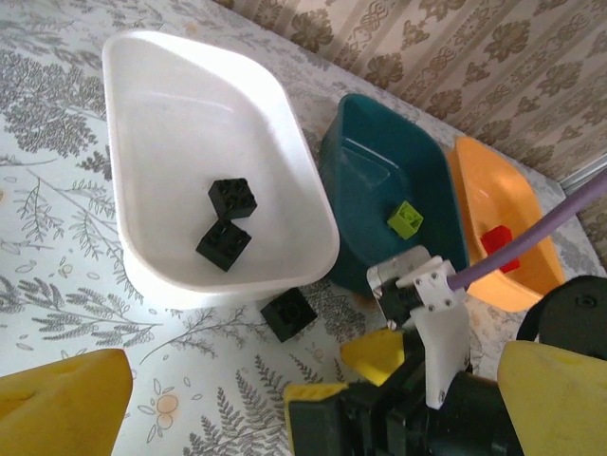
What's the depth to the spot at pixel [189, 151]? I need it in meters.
Looks like 0.350 meters.
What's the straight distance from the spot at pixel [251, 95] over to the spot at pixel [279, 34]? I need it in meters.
Roughly 0.237 meters in a straight line.
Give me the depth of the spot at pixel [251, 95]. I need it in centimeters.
It's 38.5 centimeters away.
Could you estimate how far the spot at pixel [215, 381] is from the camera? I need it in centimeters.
About 26.1 centimeters from the camera.
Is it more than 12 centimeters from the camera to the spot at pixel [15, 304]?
yes
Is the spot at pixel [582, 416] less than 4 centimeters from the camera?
no
